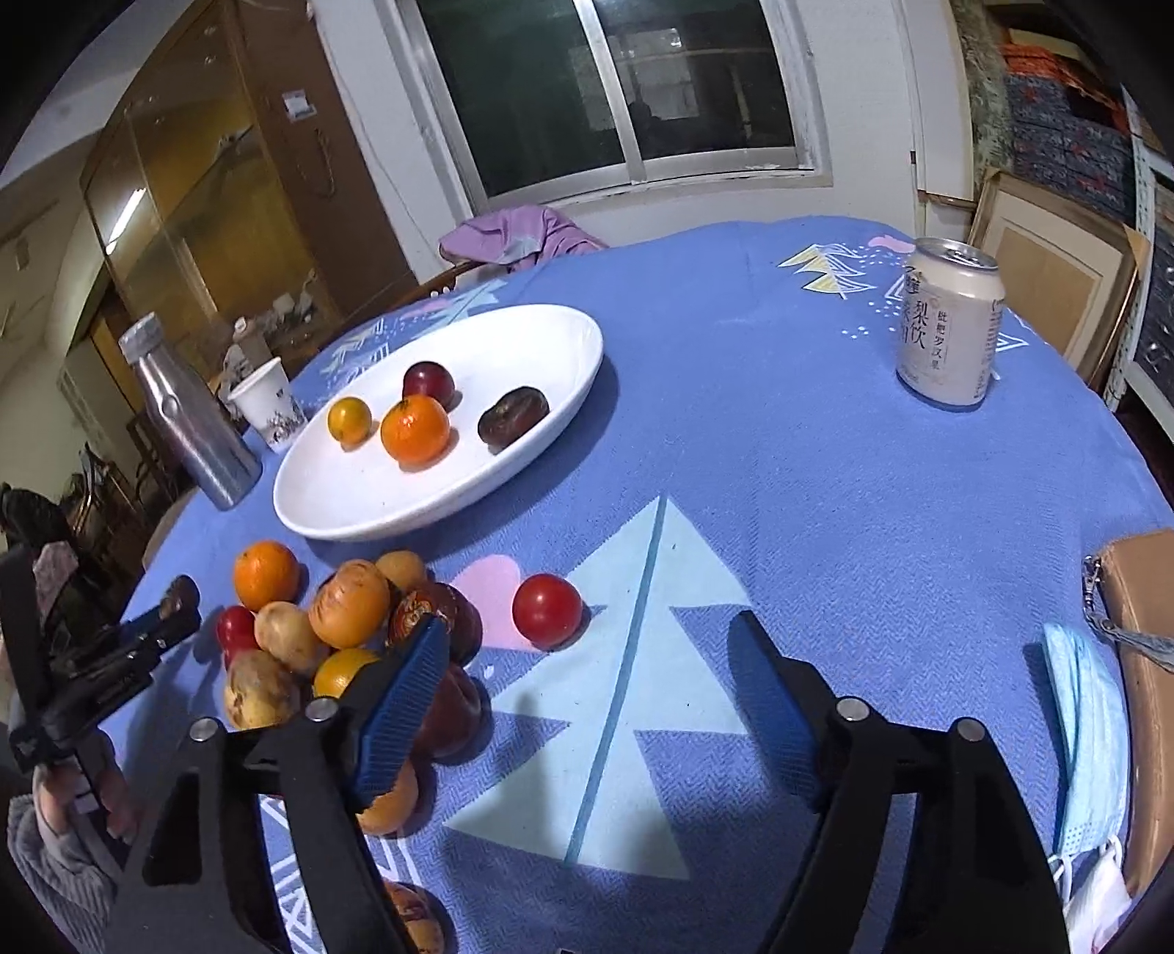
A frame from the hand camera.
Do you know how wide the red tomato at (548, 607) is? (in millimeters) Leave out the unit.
27
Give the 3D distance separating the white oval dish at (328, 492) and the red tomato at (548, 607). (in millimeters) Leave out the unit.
221
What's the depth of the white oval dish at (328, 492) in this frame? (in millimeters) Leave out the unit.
290
